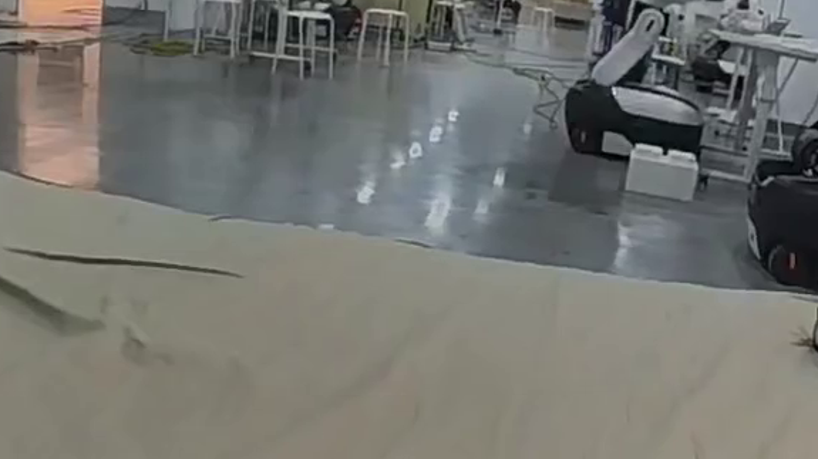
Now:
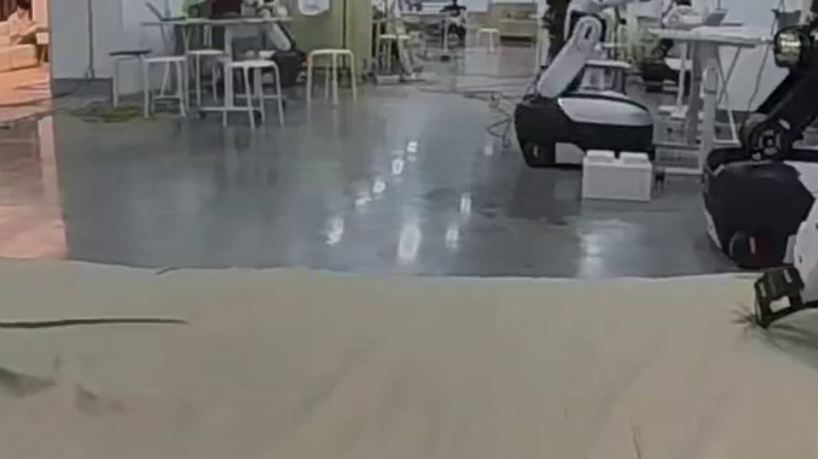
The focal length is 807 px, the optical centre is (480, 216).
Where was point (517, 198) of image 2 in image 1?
[558, 181]
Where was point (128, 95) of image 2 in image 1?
[180, 31]
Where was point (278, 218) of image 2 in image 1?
[312, 170]
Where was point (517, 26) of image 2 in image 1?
[572, 8]
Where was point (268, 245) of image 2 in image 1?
[300, 197]
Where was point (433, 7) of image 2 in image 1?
out of view
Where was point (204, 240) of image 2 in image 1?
[242, 186]
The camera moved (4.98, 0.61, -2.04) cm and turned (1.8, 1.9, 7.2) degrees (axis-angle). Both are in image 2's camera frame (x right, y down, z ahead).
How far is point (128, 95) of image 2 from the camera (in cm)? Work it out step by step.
Match in image 1: (180, 31)
Lens distortion: too large to triangulate
Depth ≈ 617.6 cm
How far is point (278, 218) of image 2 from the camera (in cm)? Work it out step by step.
Match in image 1: (312, 170)
Lens distortion: small
With the camera's turn undone = (312, 170) rotated by (-1.8, -1.9, -7.2) degrees = (281, 218)
Disparity in x = 281 - 278 = 3 px, too small to triangulate
Depth ≈ 312.8 cm
